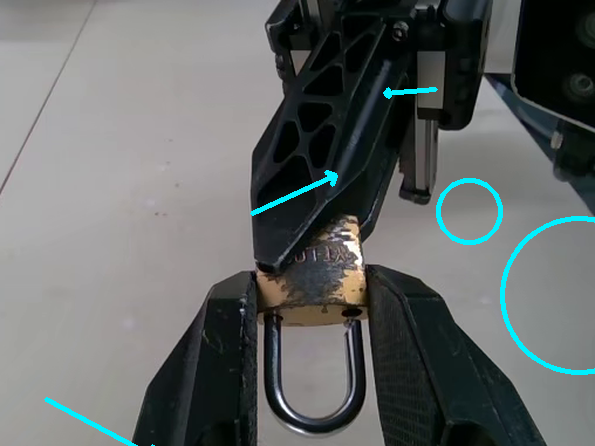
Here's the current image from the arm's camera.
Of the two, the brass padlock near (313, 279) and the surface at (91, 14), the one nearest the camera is the brass padlock near (313, 279).
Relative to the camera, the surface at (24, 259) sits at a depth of 25.3 cm.
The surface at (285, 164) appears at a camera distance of 10.3 cm.
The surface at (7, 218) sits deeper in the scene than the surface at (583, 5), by 15.3 cm.
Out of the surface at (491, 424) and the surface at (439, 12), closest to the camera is the surface at (491, 424).
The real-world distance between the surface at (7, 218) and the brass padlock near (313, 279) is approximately 25.9 cm.
